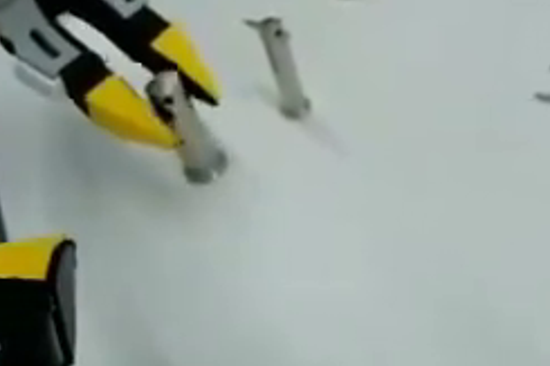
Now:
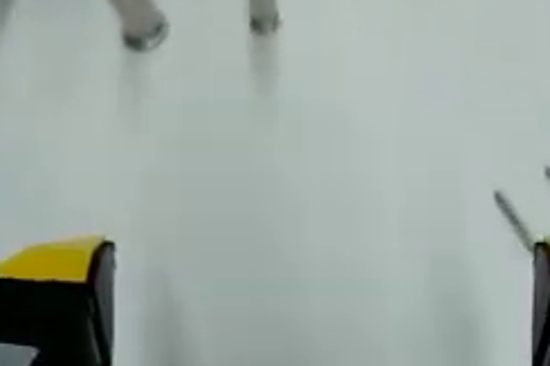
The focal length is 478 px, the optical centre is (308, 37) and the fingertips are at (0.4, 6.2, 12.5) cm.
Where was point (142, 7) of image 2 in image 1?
[204, 139]
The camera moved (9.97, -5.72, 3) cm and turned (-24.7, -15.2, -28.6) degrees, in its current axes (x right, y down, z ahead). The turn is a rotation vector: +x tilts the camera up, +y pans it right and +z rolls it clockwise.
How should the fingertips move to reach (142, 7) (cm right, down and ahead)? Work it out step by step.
Same point in image 1: (204, 139)
Lens distortion: small
With the camera's turn undone = (204, 139) rotated by (24.7, 15.2, 28.6) degrees = (344, -94)
Disparity in x = 344 - 142 = 202 px
Pixels from centre = 344 - 308 = 36 px
Depth = (focal length * move right - pixels from centre * move ahead) / disparity = (478 * 9.97 - 36 * 3) / 202 = (4765.66 - 108) / 202 = 4657.66 / 202 = 23.1 cm
Right of the camera ~ -8.4 cm
Down from the camera ~ -1.5 cm
Offset = (right, down, depth) - fingertips = (-8.4, -1.5, 23.1) - (0.4, 6.2, 12.5) = (-8.8, -7.7, 10.6) cm
If I closed now, would that point be between the fingertips? no
